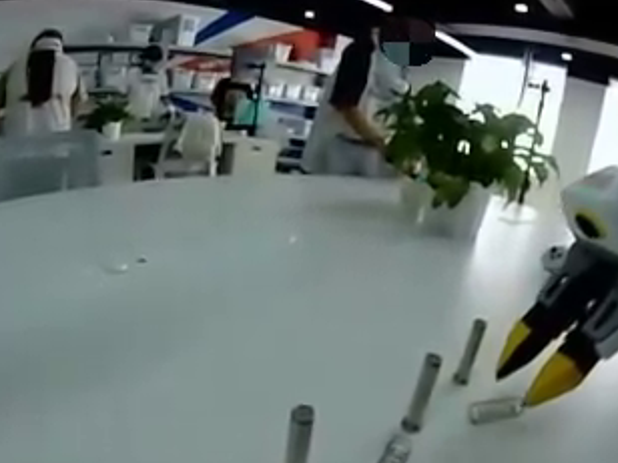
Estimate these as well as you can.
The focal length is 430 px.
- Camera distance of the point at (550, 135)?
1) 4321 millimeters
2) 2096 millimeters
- 1)
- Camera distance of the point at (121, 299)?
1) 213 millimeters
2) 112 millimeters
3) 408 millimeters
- 3)
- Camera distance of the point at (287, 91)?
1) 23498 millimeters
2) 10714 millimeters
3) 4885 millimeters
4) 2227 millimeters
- 3)
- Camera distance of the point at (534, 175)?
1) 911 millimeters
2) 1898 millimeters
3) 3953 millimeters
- 1)
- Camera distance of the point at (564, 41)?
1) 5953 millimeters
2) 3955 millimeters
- 2)
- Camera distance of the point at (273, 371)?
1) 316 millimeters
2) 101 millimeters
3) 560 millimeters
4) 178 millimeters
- 1)
